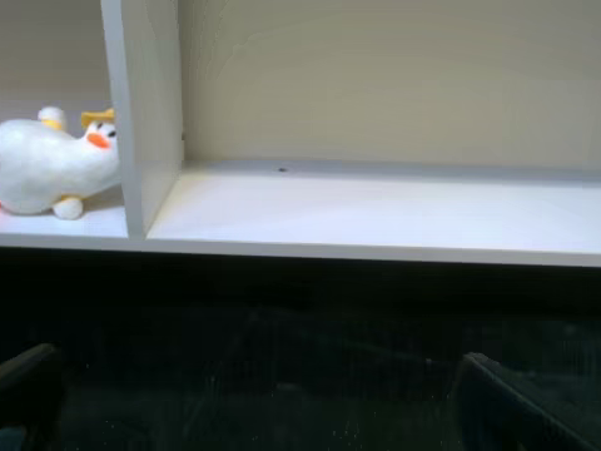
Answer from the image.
Need depth of the surface at (x=463, y=223) from the camera. (Unit: mm) The range from the camera to the surface at (x=463, y=223) is 369 mm.
I want to know how far the surface at (x=433, y=189) is from the camera. (Unit: mm) The surface at (x=433, y=189) sits 437 mm from the camera.
What is the depth value of the surface at (x=128, y=426) (mm)? The distance from the camera to the surface at (x=128, y=426) comes out to 254 mm.
is the camera less than 330 mm away from the surface at (x=462, y=93) No.
